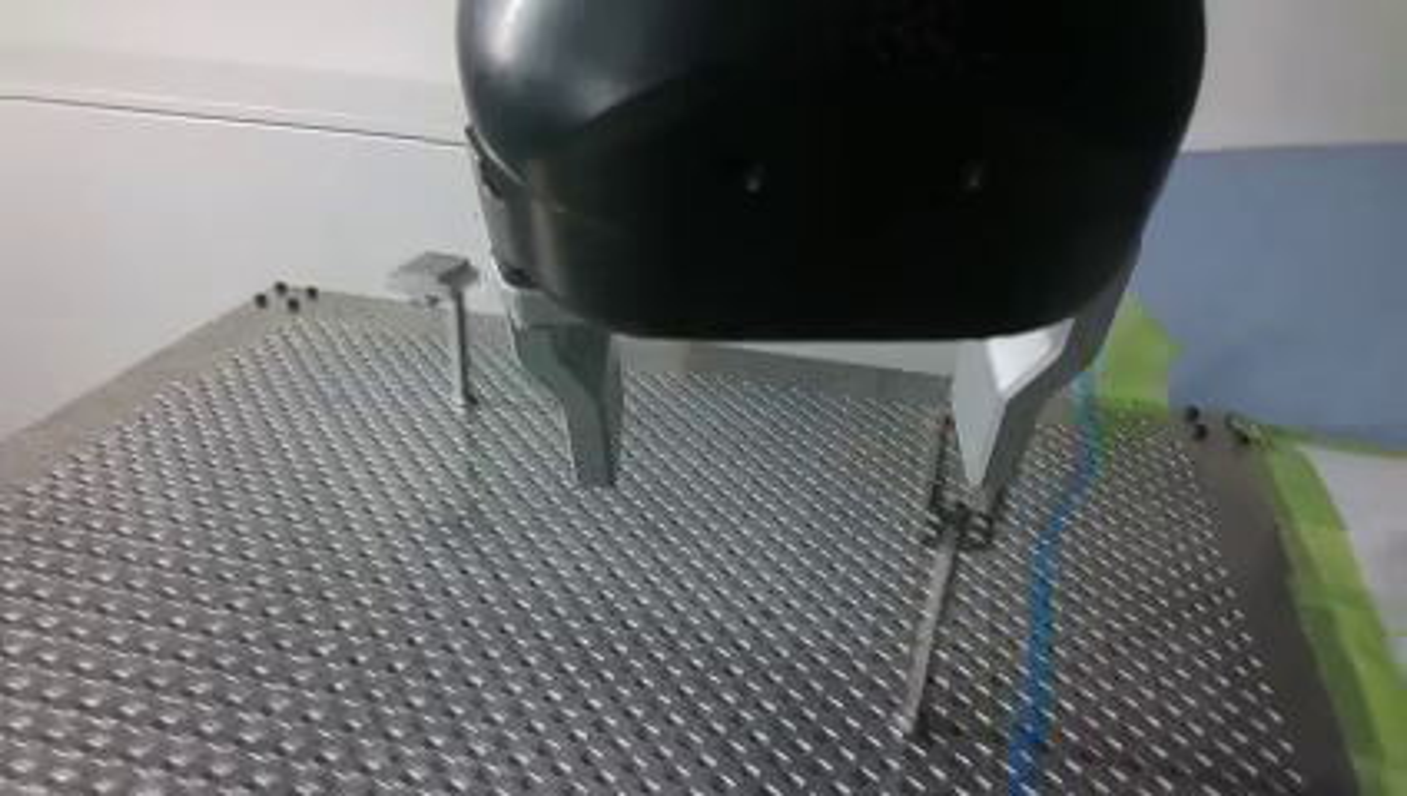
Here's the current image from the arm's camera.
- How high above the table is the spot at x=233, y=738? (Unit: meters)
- 0.000 metres.
